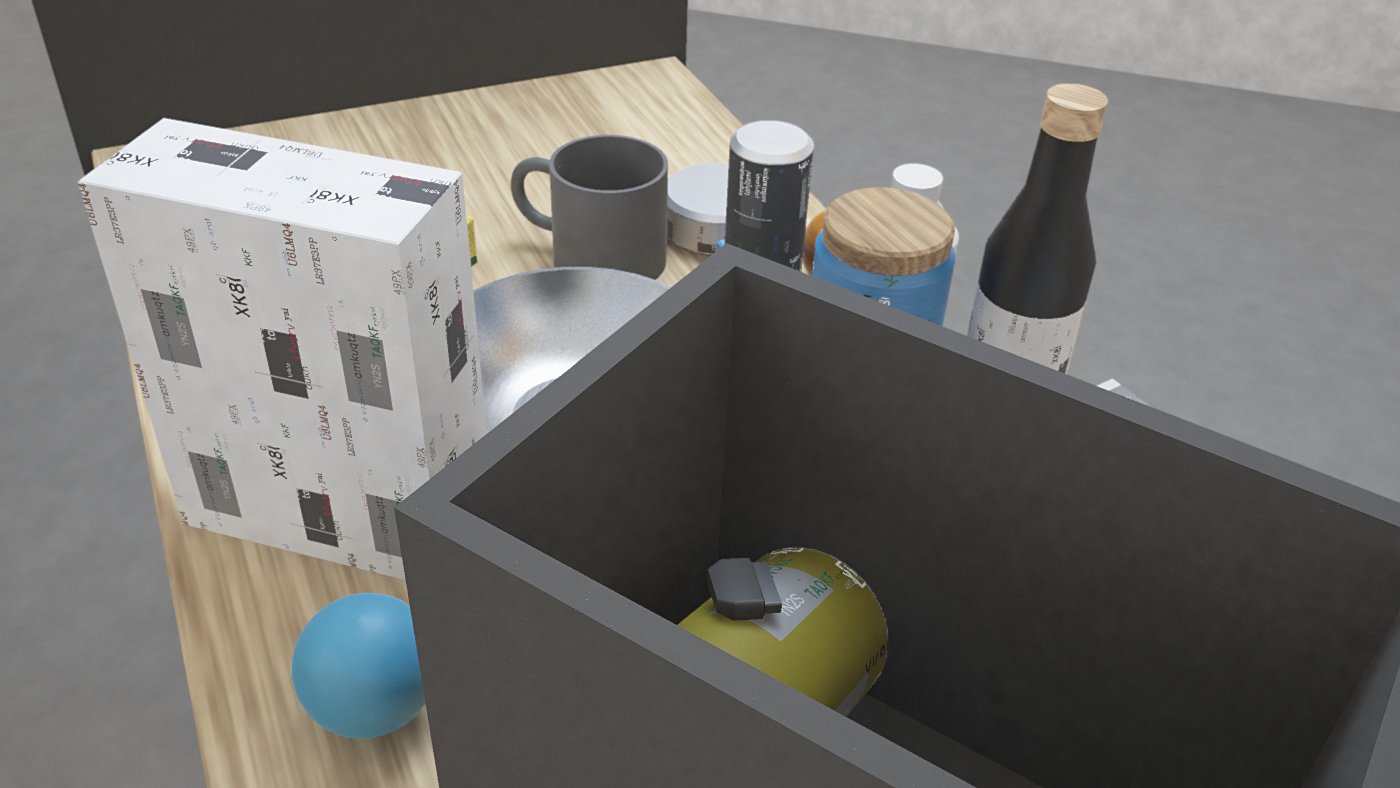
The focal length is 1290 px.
Query: how far apart the box near [292, 330] and the bottle near [1044, 240]
In millimetres, please. Answer in a sentence.
Result: The straight-line distance between the box near [292, 330] and the bottle near [1044, 240] is 382 mm.
Query: how far apart the ball near [359, 666] and the plug near [743, 589]
In millimetres, please. Answer in a sentence.
Result: The straight-line distance between the ball near [359, 666] and the plug near [743, 589] is 188 mm.
Query: how far apart pixel [774, 115] and pixel [5, 704]
In millimetres, please. Answer in a sentence.
Result: The straight-line distance between pixel [774, 115] and pixel [5, 704] is 2022 mm.
Query: how far apart pixel [974, 524] and pixel [692, 298]
In millimetres, please. Answer in a sentence.
Result: The straight-line distance between pixel [974, 524] and pixel [692, 298] is 151 mm.
Query: how far apart pixel [862, 432] and pixel [762, 630]
In millimetres, please. Answer in a sentence.
Result: The straight-line distance between pixel [862, 432] and pixel [762, 630] is 102 mm.
Query: For this image, is the camera closer to the box near [292, 330] or not, when compared with the plug near [743, 589]? Write 1 for yes and 0 for no.
Result: 0
Query: Looking at this photo, would you say the ball near [359, 666] is nearer to the camera than the bottle near [1044, 240]? Write 1 for yes and 0 for no.
Result: 1
Query: Along the camera's optical axis, how much farther is pixel [5, 704] than pixel [692, 298]? In millimetres, please. Answer in a sentence.
Result: Along the optical axis, pixel [5, 704] is offset behind pixel [692, 298] by 1142 mm.
